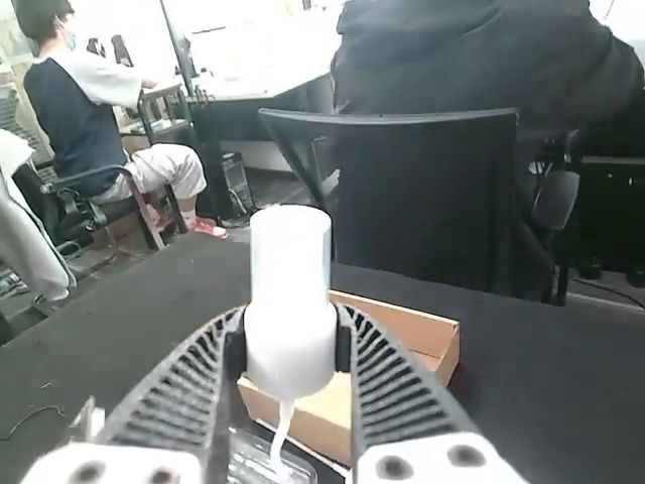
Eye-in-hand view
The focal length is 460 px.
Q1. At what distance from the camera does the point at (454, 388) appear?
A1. 396 mm.

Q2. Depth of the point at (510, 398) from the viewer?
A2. Its depth is about 378 mm.

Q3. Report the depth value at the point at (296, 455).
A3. Roughly 370 mm.

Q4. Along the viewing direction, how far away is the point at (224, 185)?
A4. Around 2122 mm.

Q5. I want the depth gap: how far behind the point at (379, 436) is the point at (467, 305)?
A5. Close to 394 mm.

